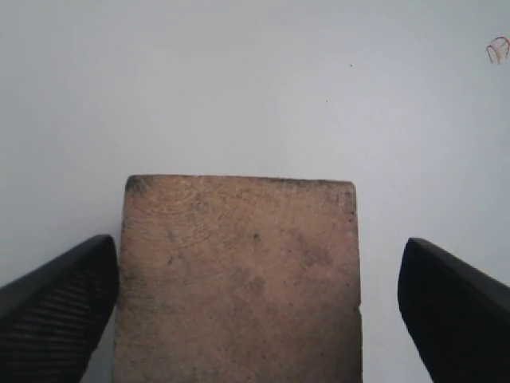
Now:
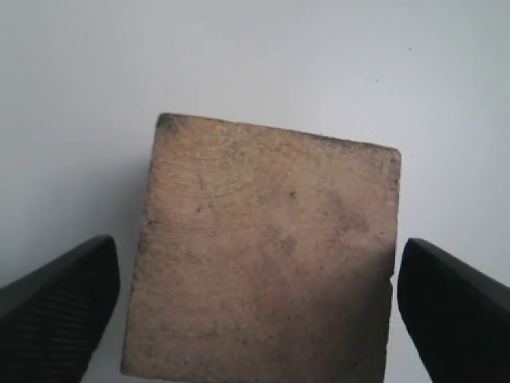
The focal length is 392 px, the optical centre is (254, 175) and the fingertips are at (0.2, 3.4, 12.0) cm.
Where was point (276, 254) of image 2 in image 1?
[246, 296]
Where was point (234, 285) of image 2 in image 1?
[209, 330]
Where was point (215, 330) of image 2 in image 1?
[195, 376]
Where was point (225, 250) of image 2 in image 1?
[198, 298]
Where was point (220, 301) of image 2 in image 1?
[197, 347]
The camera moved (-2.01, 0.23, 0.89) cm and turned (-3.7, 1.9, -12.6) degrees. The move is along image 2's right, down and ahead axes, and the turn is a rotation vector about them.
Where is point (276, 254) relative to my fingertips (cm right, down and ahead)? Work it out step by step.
Same point in image 1: (246, 296)
Lens distortion: small
Without the rotation = (246, 296) rotated by (3.7, -1.9, 12.6) degrees = (210, 263)
Disparity in x = 210 − 276 = -66 px
Pixels from centre = 210 − 254 = -44 px
Depth = (focal length × move right − pixels from centre × move ahead) ÷ disparity = (392 × (-2.01) − (-44) × 0.89) ÷ (-66) = (-787.92 − (-39.16)) ÷ (-66) = -748.76 ÷ (-66) = 11.3 cm
Right of the camera = (x − centre x) × depth ÷ focal length = (276 − 254) × 11.3 ÷ 392 = 0.6 cm
Down from the camera = (y − centre y) × depth ÷ focal length = (254 − 175) × 11.3 ÷ 392 = 2.3 cm
From the fingertips = (right, down, depth) − fingertips = (0.6, 2.3, 11.3) − (0.2, 3.4, 12.0) = (0.4, -1.1, -0.7) cm
Would closing now pinch that exact spot? maybe
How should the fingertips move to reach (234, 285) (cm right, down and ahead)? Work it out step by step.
Same point in image 1: (209, 330)
Lens distortion: small
Without the rotation = (209, 330) rotated by (3.7, -1.9, 12.6) degrees = (167, 288)
Disparity in x = 167 − 234 = -67 px
Pixels from centre = 167 − 254 = -87 px
Depth = (focal length × move right − pixels from centre × move ahead) ÷ disparity = (392 × (-2.01) − (-87) × 0.89) ÷ (-67) = (-787.92 − (-77.43)) ÷ (-67) = -710.49 ÷ (-67) = 10.6 cm
Right of the camera = (x − centre x) × depth ÷ focal length = (234 − 254) × 10.6 ÷ 392 = -0.5 cm
Down from the camera = (y − centre y) × depth ÷ focal length = (285 − 175) × 10.6 ÷ 392 = 3.0 cm
From the fingertips = (right, down, depth) − fingertips = (-0.5, 3.0, 10.6) − (0.2, 3.4, 12.0) = (-0.7, -0.4, -1.4) cm
Would closing now pinch that exact spot? yes
